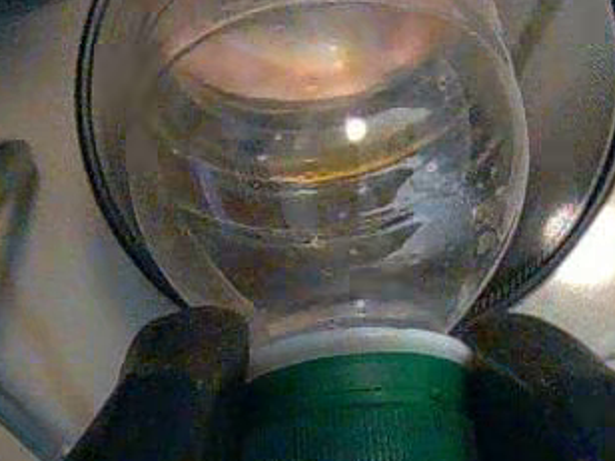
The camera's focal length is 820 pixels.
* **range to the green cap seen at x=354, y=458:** 0.079 metres
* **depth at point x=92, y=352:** 0.609 metres
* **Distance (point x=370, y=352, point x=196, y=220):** 0.049 metres
